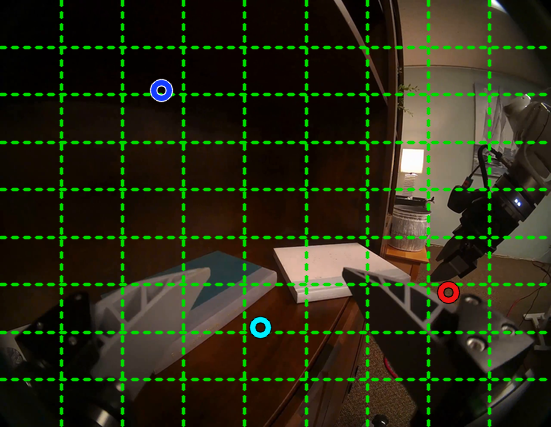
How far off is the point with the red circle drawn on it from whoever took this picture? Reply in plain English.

About 159.1cm from the camera.

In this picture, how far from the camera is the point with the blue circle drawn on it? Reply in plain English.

30.9cm, roughly.

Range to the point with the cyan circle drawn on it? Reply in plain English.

28.5cm, roughly.

